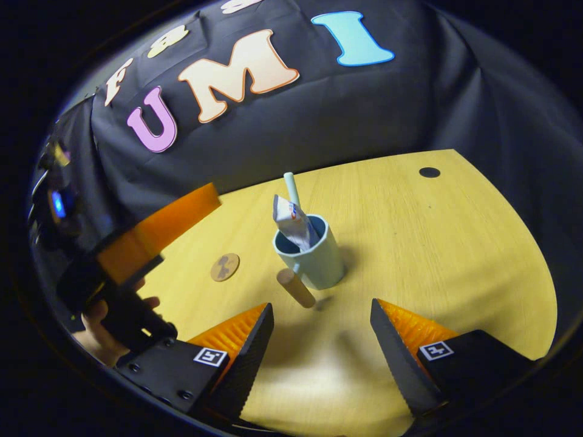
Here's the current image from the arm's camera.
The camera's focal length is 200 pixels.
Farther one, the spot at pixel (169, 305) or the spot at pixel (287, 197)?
the spot at pixel (287, 197)
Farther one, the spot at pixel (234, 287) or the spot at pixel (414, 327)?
the spot at pixel (234, 287)
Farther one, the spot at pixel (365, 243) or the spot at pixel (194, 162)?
the spot at pixel (194, 162)
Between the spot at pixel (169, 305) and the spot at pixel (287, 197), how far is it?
475 mm
